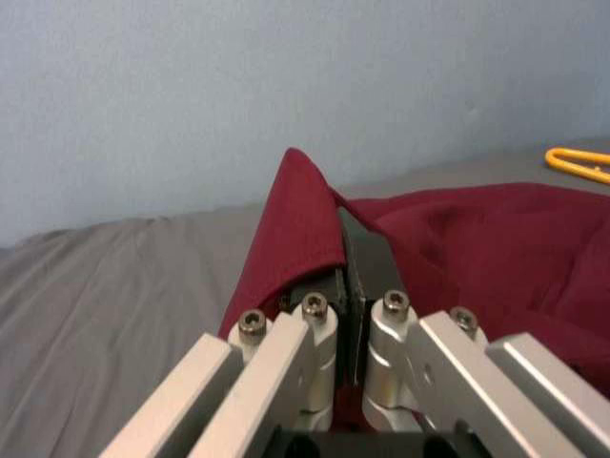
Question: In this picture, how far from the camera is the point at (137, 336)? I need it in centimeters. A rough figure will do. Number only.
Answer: 35

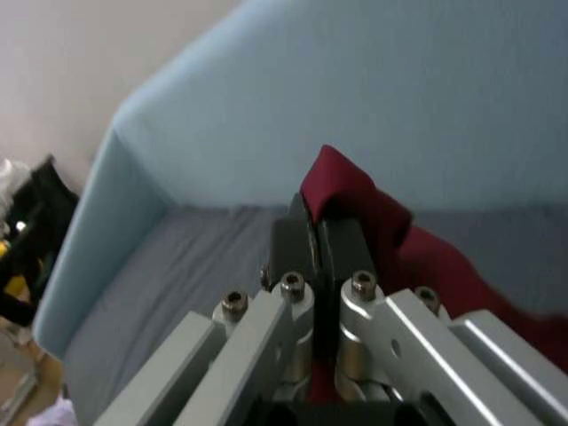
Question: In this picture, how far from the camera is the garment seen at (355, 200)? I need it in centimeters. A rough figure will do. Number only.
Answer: 14

